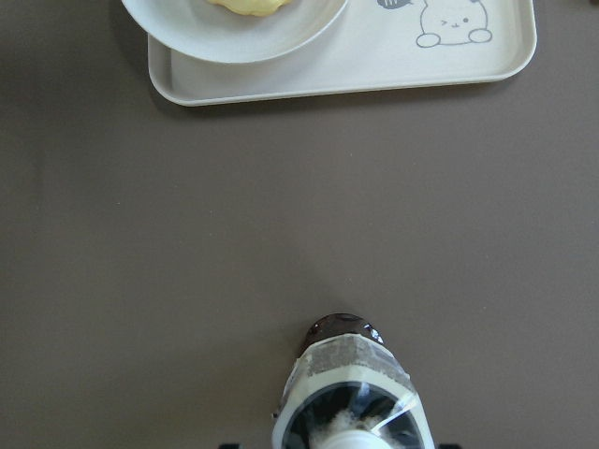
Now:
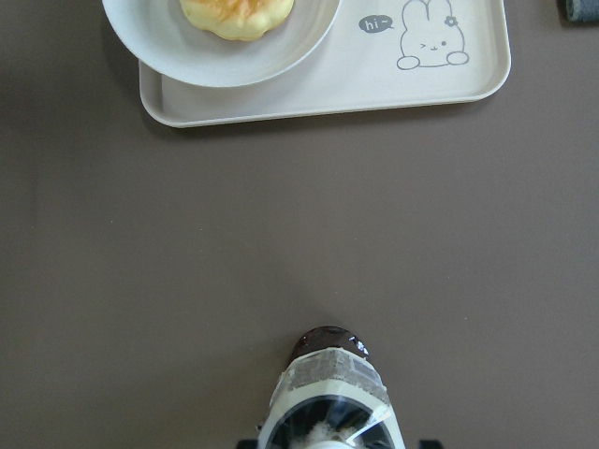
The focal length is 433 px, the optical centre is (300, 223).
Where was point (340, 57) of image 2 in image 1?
[357, 34]
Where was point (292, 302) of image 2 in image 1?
[304, 288]
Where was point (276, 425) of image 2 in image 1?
[295, 412]
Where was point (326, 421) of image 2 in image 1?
[349, 409]
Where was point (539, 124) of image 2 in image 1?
[565, 106]
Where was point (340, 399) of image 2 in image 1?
[363, 386]
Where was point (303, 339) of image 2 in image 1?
[315, 326]
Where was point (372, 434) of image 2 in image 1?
[399, 424]
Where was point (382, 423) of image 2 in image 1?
[408, 412]
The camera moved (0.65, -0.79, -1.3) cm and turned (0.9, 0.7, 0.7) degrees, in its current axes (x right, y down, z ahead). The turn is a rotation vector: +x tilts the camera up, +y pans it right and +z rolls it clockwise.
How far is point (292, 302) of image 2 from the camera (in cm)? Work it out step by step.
Match in image 1: (304, 288)
Lens distortion: small
Corrected for the turn = (304, 288) rotated by (-0.9, -0.7, -0.7) degrees = (300, 295)
Shift in x = 300 - 292 = 8 px, too small to triangulate
Depth by eye ≈ 35.2 cm
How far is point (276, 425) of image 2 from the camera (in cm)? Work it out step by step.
Match in image 1: (295, 412)
Lens distortion: small
Corrected for the turn = (295, 412) rotated by (-0.9, -0.7, -0.7) degrees = (292, 420)
Shift in x = 292 - 276 = 16 px
Pixels from centre = 292 - 300 = -8 px
Depth = (focal length * move right - pixels from centre * move ahead) / shift = (433 * 0.65 - (-8) * (-1.3)) / 16 = (281.45 - 10.4) / 16 = 271.05 / 16 = 16.9 cm
